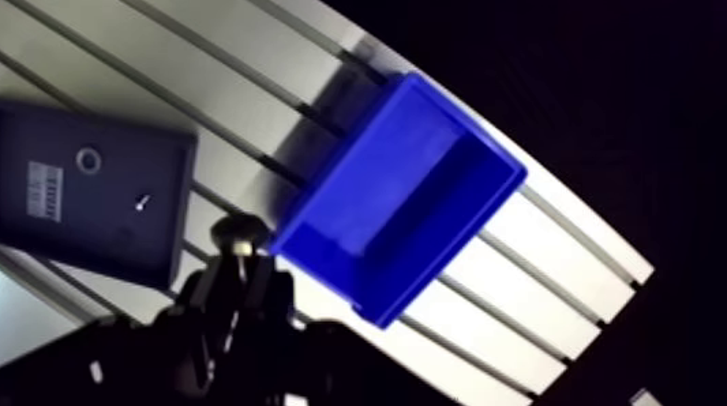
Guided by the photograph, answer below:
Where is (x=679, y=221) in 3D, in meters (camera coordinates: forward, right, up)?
(1.378, 0.963, -0.046)

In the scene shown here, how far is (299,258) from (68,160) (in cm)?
21.1

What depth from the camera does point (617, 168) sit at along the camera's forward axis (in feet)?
4.32

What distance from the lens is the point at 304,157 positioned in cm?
39.8

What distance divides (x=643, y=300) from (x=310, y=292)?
1.41 metres

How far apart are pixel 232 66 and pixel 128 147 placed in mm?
105

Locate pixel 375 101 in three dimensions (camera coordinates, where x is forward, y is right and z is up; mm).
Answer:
(374, 9, 73)

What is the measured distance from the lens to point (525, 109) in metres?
1.25

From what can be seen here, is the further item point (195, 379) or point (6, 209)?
point (6, 209)

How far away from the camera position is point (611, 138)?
4.224ft

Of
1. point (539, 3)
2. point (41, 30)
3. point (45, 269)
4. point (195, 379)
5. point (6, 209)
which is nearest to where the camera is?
point (195, 379)

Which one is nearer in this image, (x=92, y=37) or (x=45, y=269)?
(x=92, y=37)

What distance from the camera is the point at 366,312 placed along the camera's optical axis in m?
0.39

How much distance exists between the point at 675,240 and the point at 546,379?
1.21 m

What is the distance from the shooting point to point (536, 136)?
4.191 feet

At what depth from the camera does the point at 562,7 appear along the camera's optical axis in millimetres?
1175

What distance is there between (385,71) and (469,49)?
0.89 meters

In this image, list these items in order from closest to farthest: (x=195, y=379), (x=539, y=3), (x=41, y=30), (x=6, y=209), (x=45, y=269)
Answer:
1. (x=195, y=379)
2. (x=41, y=30)
3. (x=6, y=209)
4. (x=45, y=269)
5. (x=539, y=3)

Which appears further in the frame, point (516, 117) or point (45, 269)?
point (516, 117)

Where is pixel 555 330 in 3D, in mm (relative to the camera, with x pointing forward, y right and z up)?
(457, 181, -118)

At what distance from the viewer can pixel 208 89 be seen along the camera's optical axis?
1.238 ft

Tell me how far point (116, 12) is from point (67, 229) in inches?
7.48

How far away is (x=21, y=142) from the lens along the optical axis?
0.38 m
